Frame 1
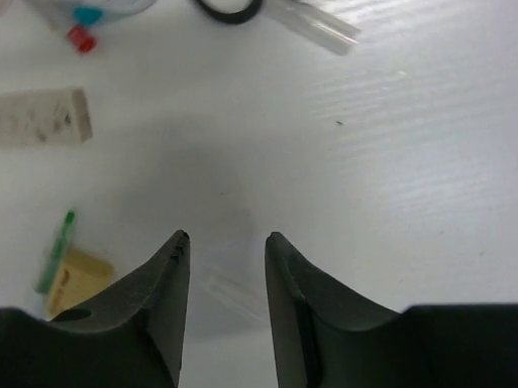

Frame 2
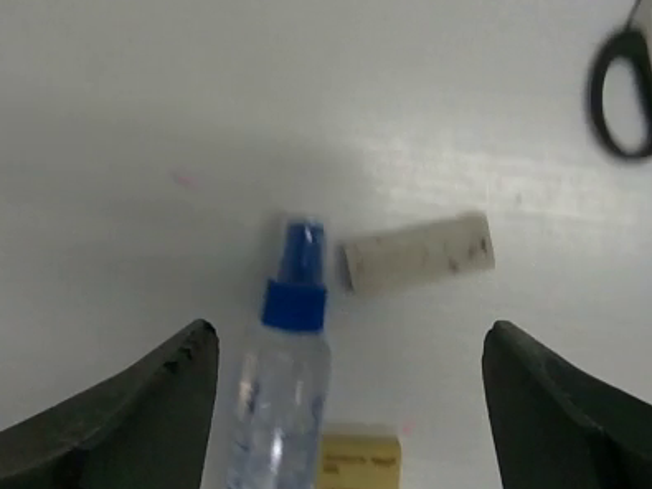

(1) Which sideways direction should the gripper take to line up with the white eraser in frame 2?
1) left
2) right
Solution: 2) right
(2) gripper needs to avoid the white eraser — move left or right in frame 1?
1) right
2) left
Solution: 1) right
